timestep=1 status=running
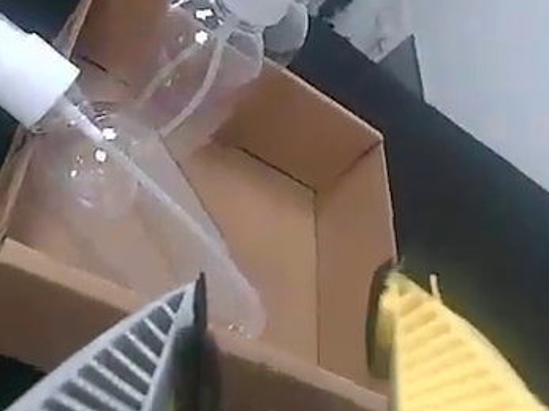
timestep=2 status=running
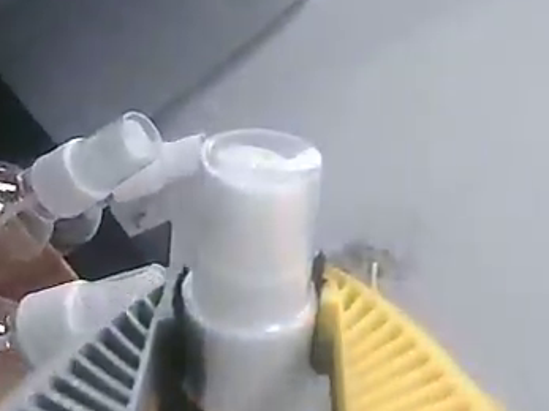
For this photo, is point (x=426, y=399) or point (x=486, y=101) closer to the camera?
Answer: point (x=426, y=399)
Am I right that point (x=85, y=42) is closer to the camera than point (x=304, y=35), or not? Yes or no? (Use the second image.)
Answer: yes
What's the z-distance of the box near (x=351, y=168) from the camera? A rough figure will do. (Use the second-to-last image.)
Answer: 36 cm
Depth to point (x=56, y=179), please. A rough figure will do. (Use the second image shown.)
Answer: 24 cm
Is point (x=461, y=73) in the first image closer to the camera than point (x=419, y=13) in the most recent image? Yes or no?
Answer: no
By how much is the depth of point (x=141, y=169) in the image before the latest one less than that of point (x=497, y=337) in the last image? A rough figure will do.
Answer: 53 cm
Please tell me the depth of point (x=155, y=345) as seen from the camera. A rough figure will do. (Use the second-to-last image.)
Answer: 11 cm
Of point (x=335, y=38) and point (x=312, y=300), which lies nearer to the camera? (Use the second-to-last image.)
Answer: point (x=312, y=300)
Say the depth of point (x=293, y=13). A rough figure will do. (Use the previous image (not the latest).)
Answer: 26 cm
